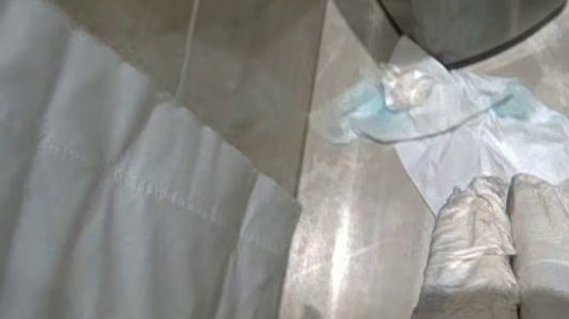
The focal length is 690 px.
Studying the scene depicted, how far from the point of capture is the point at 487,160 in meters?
0.65

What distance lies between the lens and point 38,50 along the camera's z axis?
0.14 meters

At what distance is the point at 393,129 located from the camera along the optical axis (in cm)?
68.1

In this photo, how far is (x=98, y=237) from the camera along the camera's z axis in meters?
0.17

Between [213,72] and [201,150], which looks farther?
[213,72]

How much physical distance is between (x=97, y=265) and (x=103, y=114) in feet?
0.12

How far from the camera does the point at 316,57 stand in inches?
28.42

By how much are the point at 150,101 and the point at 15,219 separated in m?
0.05

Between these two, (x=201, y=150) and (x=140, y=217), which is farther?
(x=201, y=150)

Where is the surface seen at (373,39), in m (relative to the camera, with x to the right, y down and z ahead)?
(0.093, -0.121, 0.716)

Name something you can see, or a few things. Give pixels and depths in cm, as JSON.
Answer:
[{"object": "blue-stained tissue", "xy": [452, 119], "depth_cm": 66.3}]

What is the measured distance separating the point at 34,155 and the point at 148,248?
2.06 inches

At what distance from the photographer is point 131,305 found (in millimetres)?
189

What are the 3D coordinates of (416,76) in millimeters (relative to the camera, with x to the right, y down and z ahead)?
(129, -81, 672)

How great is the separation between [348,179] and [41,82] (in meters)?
0.55

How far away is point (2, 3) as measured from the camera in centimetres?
13.4

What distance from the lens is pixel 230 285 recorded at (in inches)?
10.23
